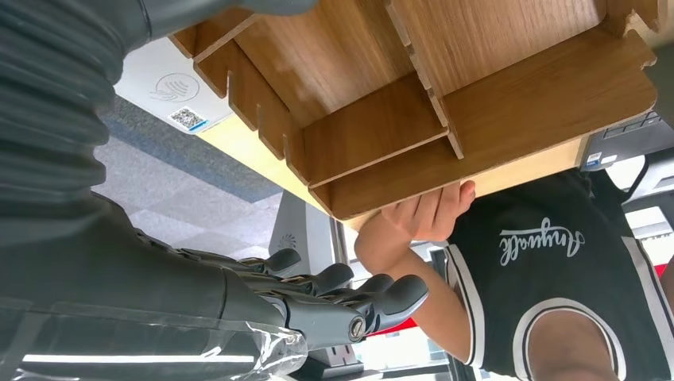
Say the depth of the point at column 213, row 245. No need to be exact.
About 11 feet from the camera.

